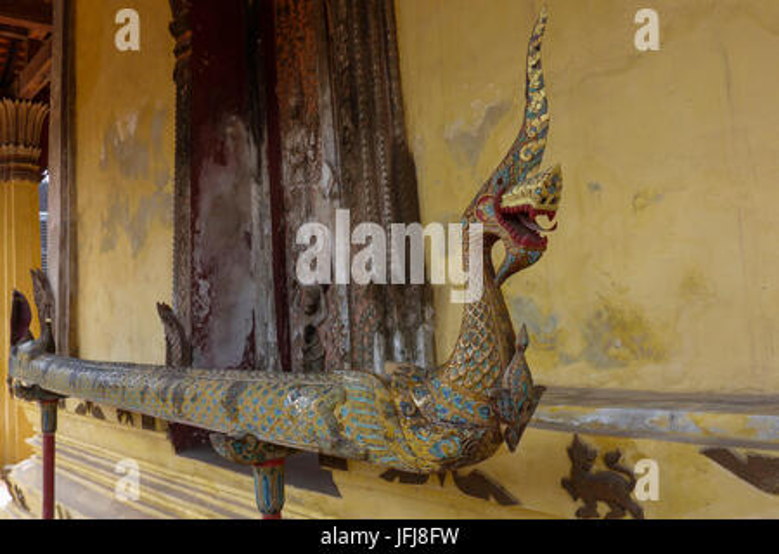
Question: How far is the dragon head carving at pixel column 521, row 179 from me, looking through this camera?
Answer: It's about 93.7 inches away.

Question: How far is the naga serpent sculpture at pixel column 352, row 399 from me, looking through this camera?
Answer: It's about 104.7 inches away.

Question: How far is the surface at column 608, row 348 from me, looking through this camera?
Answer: It's about 130.4 inches away.

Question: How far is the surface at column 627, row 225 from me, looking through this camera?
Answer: It's about 129.1 inches away.

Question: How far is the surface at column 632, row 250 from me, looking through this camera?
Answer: It's about 128.3 inches away.

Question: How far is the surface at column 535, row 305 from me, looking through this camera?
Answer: It's about 141.1 inches away.

